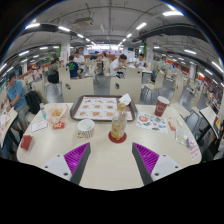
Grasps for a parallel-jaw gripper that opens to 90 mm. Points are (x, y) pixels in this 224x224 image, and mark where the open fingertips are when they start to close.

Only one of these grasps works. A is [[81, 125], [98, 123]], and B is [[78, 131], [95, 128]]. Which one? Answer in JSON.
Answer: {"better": "B", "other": "finger_hits_object"}

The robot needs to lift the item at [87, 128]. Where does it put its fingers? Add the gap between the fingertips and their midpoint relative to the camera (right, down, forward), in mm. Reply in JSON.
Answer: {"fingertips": [[78, 131], [95, 128]], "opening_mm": 90, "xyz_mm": [-123, 89, 402]}

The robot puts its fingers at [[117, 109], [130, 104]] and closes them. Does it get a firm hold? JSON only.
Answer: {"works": false, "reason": "finger_hits_object"}

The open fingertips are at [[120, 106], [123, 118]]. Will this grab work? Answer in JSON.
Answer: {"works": true}

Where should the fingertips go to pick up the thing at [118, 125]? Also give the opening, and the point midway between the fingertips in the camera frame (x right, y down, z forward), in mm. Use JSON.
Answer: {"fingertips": [[112, 116], [126, 107]], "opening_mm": 83, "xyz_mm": [28, 1, 334]}

